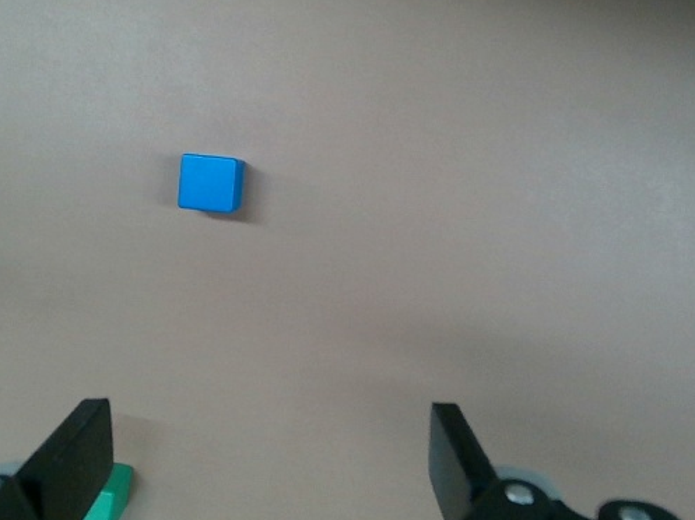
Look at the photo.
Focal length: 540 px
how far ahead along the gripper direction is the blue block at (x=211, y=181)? 12.8 inches
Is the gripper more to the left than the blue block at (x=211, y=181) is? no
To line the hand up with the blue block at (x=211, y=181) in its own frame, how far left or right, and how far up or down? left by 3.0 inches and up by 2.2 inches
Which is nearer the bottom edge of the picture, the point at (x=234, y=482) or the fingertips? the point at (x=234, y=482)
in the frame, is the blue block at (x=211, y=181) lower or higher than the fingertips higher
